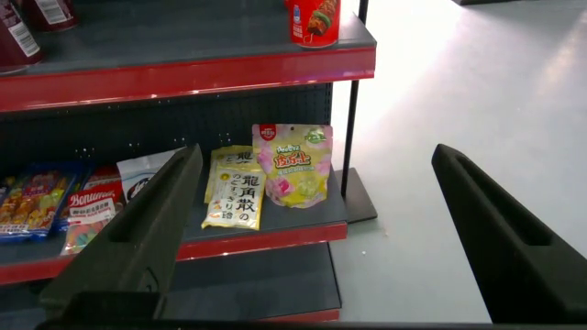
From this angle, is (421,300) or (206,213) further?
(421,300)

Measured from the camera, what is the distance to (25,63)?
36.4 centimetres

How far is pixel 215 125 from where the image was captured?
812mm

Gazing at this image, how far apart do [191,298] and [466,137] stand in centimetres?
154.8

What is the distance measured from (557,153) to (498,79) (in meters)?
0.67

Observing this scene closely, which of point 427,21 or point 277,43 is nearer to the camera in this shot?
point 277,43

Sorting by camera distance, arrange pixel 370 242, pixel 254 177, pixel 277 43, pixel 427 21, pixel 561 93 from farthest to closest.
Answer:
1. pixel 427 21
2. pixel 561 93
3. pixel 370 242
4. pixel 254 177
5. pixel 277 43

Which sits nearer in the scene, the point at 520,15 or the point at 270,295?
the point at 270,295

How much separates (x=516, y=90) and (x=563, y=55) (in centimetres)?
67.3

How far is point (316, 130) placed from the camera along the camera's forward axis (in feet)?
2.04

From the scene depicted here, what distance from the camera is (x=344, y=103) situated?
1.85 meters

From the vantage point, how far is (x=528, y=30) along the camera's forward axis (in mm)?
2418

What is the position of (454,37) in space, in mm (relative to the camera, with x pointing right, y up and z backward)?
(1251, 1028, -2341)

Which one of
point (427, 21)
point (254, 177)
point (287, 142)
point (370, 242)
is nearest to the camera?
point (287, 142)

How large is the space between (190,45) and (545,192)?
1645 millimetres

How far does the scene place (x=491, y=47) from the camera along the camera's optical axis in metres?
2.24

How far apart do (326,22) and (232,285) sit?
0.90 metres

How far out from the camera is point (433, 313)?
1.04 m

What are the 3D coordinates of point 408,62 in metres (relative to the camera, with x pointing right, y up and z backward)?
(0.798, 0.738, -2.098)

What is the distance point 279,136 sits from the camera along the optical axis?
0.64 metres

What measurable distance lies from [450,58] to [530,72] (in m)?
0.51

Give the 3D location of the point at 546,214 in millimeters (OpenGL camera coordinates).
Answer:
(1087, -200, -1302)

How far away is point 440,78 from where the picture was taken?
6.517ft
